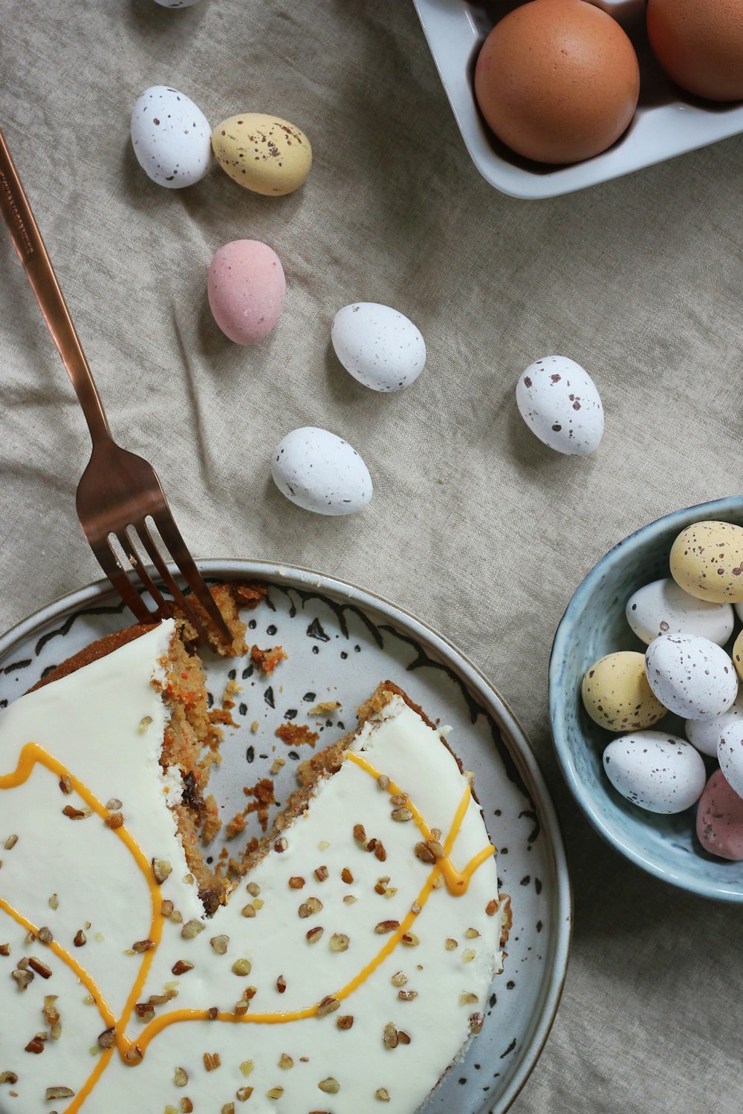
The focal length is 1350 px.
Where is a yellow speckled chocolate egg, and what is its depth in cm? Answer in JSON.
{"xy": [263, 153], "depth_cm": 38.0}
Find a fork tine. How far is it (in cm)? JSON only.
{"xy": [191, 572], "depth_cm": 38.1}
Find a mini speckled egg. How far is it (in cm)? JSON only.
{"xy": [676, 614], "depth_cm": 36.9}
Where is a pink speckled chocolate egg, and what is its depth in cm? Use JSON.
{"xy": [247, 290], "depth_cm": 38.3}
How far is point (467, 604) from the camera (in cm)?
40.2
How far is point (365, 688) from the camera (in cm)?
39.5
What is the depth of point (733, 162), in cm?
40.0
